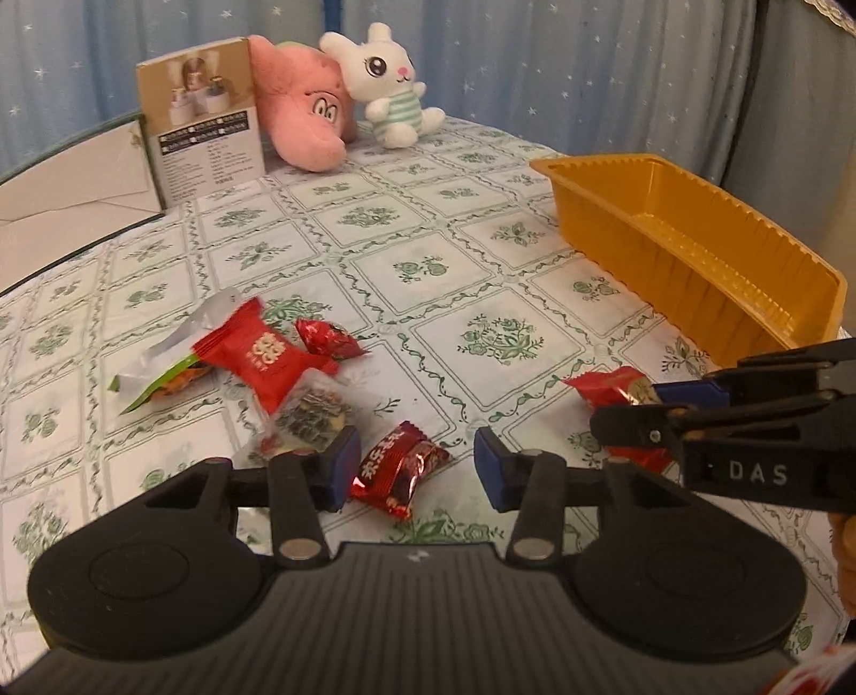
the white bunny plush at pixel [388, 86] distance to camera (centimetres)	42.9
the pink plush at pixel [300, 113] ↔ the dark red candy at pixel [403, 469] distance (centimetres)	42.7
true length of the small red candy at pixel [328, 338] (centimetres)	4.1
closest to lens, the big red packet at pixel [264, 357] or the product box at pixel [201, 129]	big red packet
